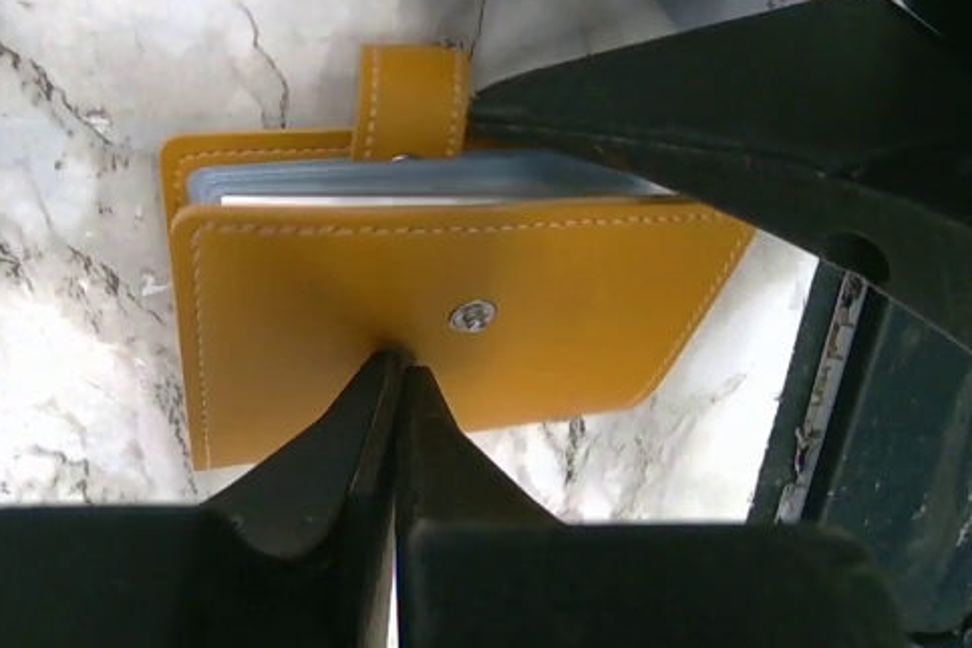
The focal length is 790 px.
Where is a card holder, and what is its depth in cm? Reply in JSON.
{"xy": [548, 308], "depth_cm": 15.2}
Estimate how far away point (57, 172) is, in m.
0.153
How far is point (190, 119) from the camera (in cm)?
15.6
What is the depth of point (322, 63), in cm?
15.9
